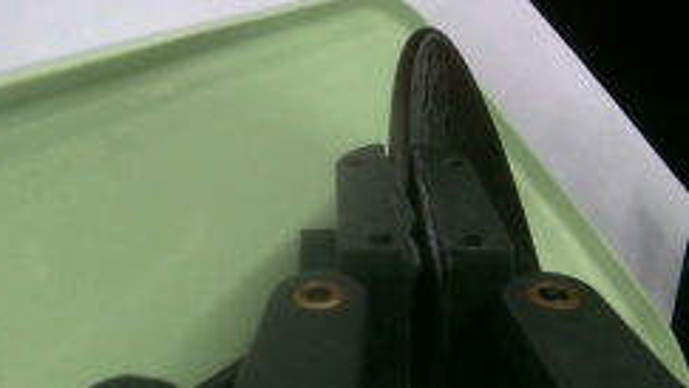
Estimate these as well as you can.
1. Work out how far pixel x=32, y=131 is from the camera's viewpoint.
The camera is 169 mm from pixel x=32, y=131.
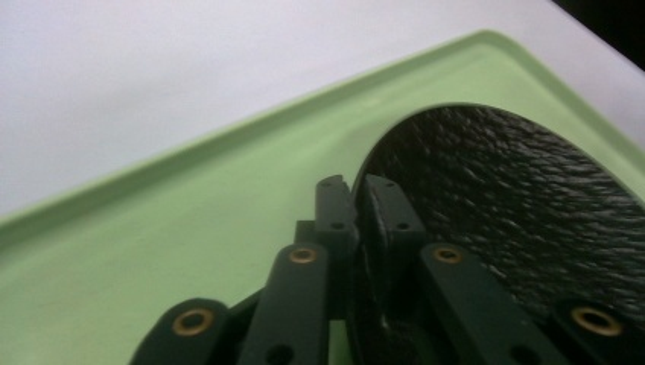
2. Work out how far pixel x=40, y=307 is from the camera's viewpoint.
The camera is 92 mm from pixel x=40, y=307.
